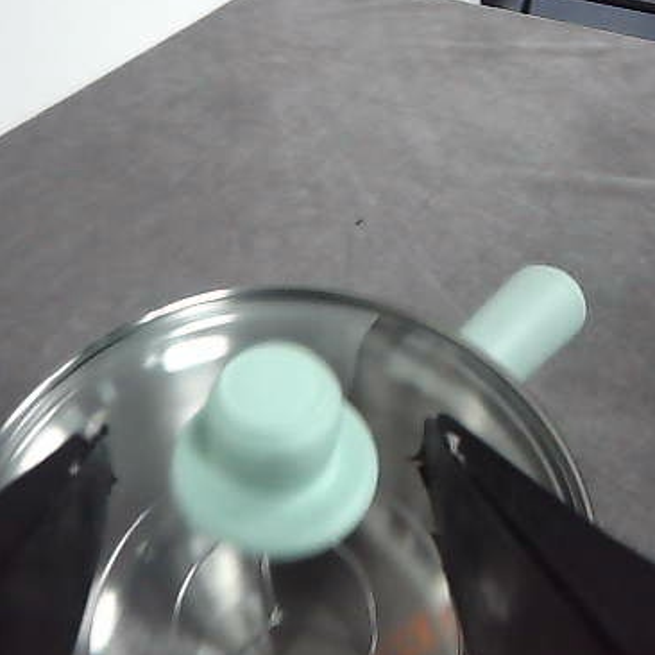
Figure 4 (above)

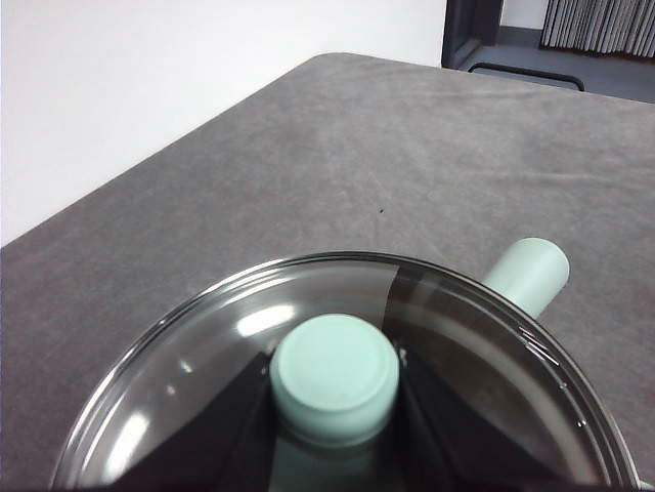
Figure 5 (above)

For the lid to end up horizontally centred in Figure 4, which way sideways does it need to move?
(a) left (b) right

b

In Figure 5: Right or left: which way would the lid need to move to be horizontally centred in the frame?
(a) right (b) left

b

